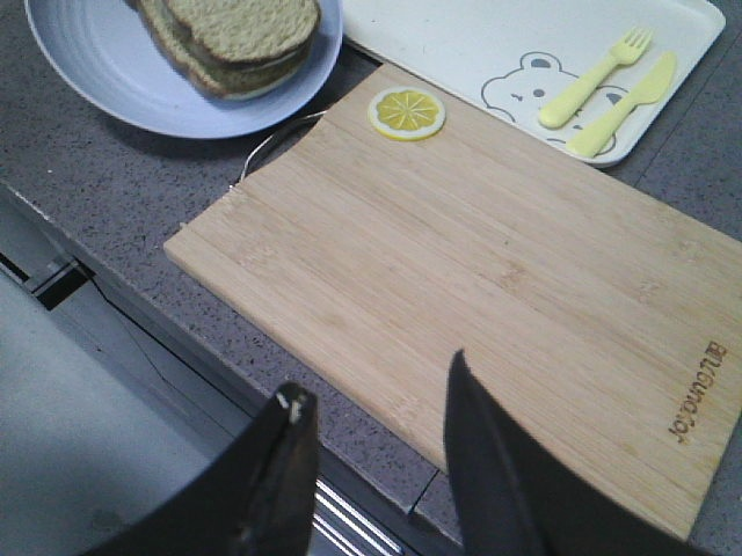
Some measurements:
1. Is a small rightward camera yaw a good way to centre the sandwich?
No
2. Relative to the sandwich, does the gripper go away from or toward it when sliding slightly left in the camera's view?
Toward
